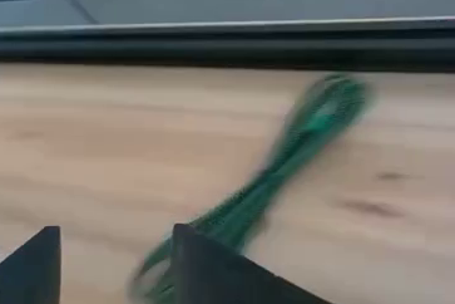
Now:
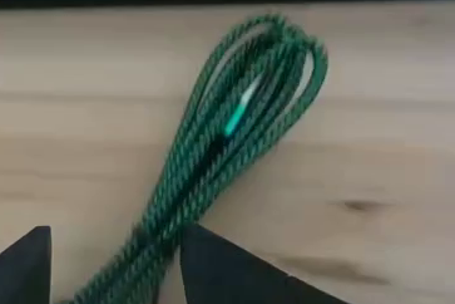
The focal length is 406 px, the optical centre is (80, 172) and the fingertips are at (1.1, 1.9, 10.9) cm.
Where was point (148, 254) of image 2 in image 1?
[259, 190]
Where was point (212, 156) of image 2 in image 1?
[299, 140]
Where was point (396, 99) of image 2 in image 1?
[421, 123]
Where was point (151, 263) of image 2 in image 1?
[260, 195]
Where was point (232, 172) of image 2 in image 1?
[311, 152]
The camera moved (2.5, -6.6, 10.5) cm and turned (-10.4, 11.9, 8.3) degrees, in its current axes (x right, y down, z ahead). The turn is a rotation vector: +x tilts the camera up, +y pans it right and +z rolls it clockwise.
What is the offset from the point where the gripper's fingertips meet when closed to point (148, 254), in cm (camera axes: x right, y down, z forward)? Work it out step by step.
Match in image 1: (259, 190)
Lens distortion: small
With the camera's turn undone = (259, 190) rotated by (10.4, -11.9, -8.3) degrees = (163, 98)
Disparity in y = 98 - 254 = -156 px
Pixels from centre = 98 - 172 = -74 px
Depth = (focal length · move down - pixels from centre · move ahead) / disparity = (406 · (-6.6) - (-74) · 10.5) / (-156) = (-2679.6 - (-777)) / (-156) = -1902.6 / (-156) = 12.2 cm
Right of the camera = (x - centre x) · depth / focal length = (148 - 80) · 12.2 / 406 = 2.0 cm
Down from the camera = (y - centre y) · depth / focal length = (254 - 172) · 12.2 / 406 = 2.5 cm
From the fingertips = (right, down, depth) - fingertips = (2.0, 2.5, 12.2) - (1.1, 1.9, 10.9) = (0.9, 0.6, 1.3) cm
Between the fingers? maybe
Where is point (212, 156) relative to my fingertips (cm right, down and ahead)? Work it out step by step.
Match in image 1: (299, 140)
Lens distortion: small
With the camera's turn undone = (299, 140) rotated by (10.4, -11.9, -8.3) degrees = (194, 45)
Disparity in y = 45 - 156 = -111 px
Pixels from centre = 45 - 172 = -127 px
Depth = (focal length · move down - pixels from centre · move ahead) / disparity = (406 · (-6.6) - (-127) · 10.5) / (-111) = (-2679.6 - (-1333.5)) / (-111) = -1346.1 / (-111) = 12.1 cm
Right of the camera = (x - centre x) · depth / focal length = (212 - 80) · 12.1 / 406 = 3.9 cm
Down from the camera = (y - centre y) · depth / focal length = (156 - 172) · 12.1 / 406 = -0.5 cm
From the fingertips = (right, down, depth) - fingertips = (3.9, -0.5, 12.1) - (1.1, 1.9, 10.9) = (2.8, -2.4, 1.2) cm
Between the fingers? no
